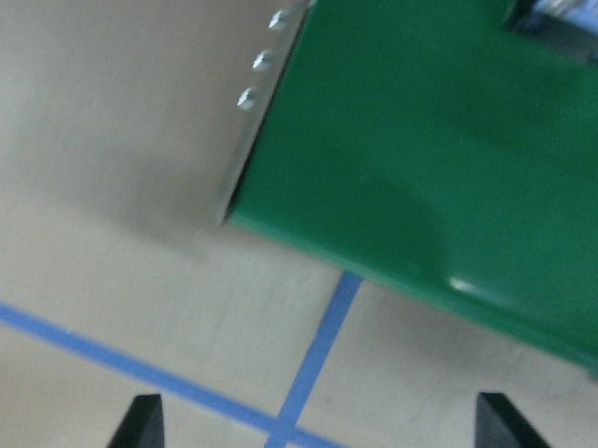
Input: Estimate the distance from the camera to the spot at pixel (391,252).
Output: about 18.6 centimeters
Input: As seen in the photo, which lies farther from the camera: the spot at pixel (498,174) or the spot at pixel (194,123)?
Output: the spot at pixel (194,123)
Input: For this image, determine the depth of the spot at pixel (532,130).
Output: about 18.2 centimeters
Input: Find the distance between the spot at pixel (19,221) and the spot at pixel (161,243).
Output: about 6.9 centimeters
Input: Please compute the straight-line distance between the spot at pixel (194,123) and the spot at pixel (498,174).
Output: about 13.6 centimeters
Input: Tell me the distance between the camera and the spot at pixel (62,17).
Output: about 23.6 centimeters
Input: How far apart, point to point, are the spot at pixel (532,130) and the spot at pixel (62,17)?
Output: about 20.6 centimeters
